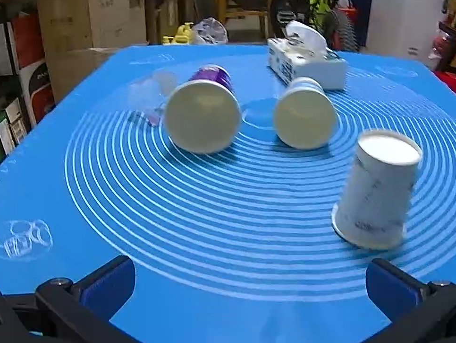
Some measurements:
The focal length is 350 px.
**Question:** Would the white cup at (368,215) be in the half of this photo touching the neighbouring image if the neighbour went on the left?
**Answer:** No.

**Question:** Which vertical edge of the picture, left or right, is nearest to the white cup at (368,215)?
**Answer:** Right.

